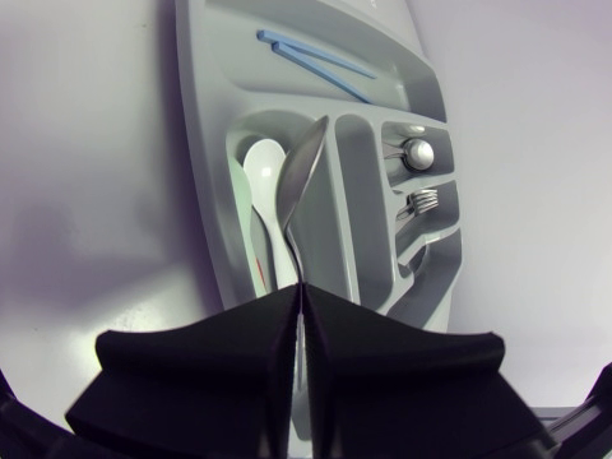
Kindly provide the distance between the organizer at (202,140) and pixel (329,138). 7.1 centimetres
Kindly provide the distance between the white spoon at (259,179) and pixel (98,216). 8.4 centimetres
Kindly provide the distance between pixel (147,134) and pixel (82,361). 10.3 centimetres
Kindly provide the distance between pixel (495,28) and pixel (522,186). 35.7 centimetres
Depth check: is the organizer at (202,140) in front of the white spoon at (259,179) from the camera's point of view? Yes
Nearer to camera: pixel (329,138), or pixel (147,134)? Pixel (147,134)
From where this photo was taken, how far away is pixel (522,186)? 49.5 centimetres
